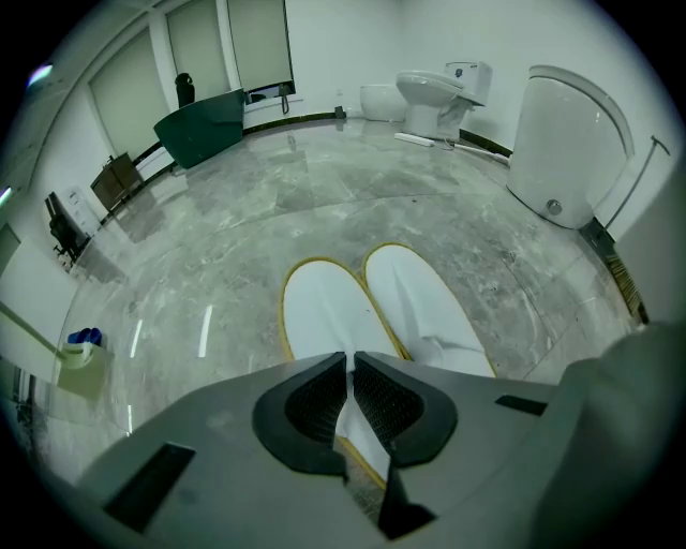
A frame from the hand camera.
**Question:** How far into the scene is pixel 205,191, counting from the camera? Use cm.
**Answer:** 46.7

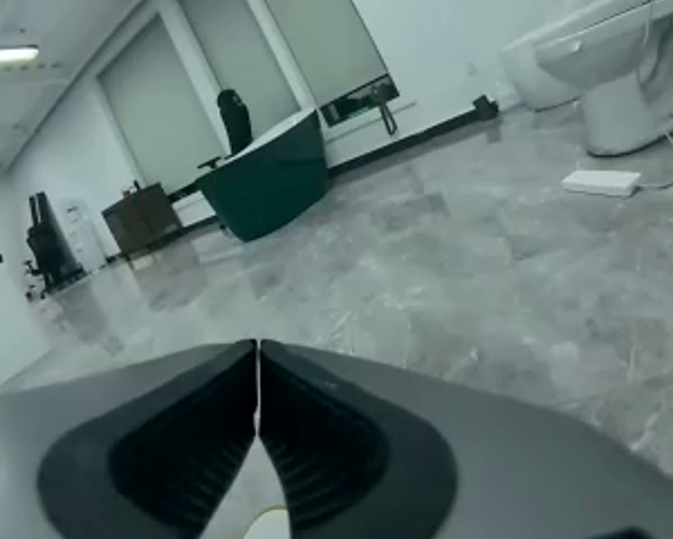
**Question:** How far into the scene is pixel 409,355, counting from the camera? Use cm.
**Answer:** 67.9

